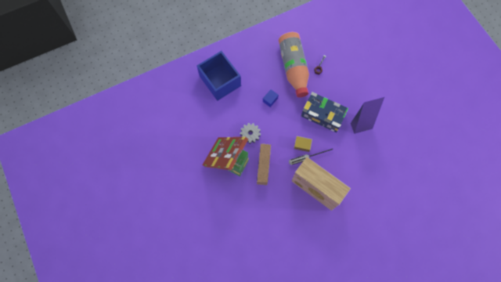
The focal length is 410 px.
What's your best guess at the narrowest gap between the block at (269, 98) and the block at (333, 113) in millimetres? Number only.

70

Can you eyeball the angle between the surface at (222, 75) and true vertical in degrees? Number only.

90

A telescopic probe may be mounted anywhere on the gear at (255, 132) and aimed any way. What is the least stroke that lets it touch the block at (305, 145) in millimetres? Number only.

84

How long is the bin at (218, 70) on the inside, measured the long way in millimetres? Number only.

75

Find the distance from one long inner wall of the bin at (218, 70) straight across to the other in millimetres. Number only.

63

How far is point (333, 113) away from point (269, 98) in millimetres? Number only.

159

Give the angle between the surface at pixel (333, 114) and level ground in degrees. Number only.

0

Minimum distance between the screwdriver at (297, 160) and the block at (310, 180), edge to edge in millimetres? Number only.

10

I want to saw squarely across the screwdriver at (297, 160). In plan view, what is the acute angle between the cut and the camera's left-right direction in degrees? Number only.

72

